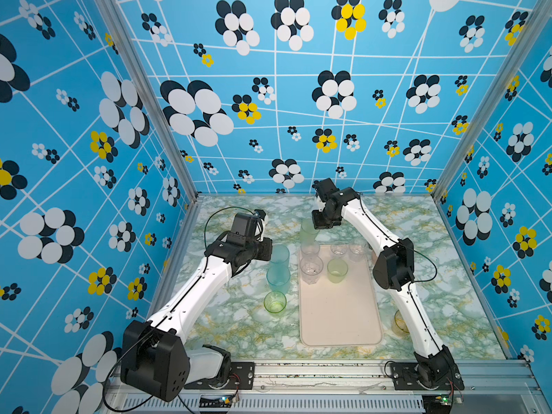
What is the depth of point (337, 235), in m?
1.08
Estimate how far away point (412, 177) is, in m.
1.19
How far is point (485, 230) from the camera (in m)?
0.94
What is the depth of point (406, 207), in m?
1.18
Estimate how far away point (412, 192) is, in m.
1.26
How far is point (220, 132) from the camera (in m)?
1.02
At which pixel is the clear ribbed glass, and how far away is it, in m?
(338, 249), 1.009 m
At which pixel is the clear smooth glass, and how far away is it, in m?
(311, 266), 0.957 m
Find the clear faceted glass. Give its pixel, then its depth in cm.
(357, 247), 100.9 cm
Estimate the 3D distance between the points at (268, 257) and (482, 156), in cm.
88.5
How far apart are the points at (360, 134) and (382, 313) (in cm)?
68.7
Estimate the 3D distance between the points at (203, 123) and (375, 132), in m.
0.68
